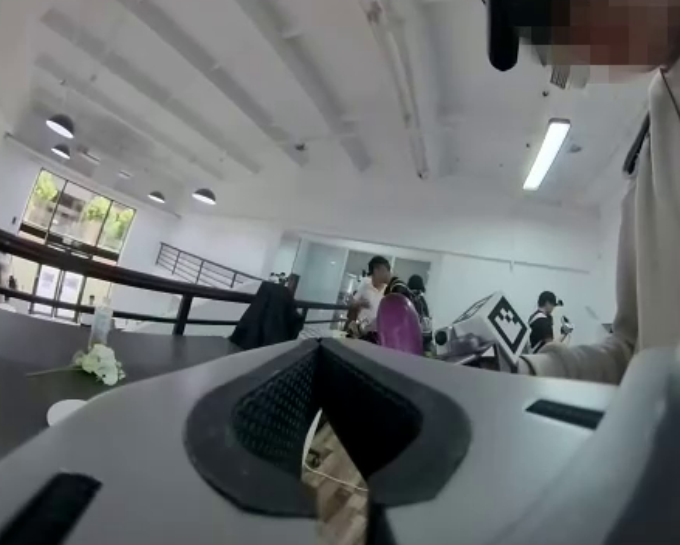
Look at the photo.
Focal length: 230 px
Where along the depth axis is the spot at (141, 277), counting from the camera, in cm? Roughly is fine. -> 96 cm.
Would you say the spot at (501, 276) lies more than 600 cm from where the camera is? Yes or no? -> No.
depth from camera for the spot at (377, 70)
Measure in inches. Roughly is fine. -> 79 in.
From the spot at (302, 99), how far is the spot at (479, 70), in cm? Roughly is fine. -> 234 cm.
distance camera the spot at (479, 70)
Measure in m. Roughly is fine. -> 1.58 m.
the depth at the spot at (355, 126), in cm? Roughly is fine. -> 309 cm.
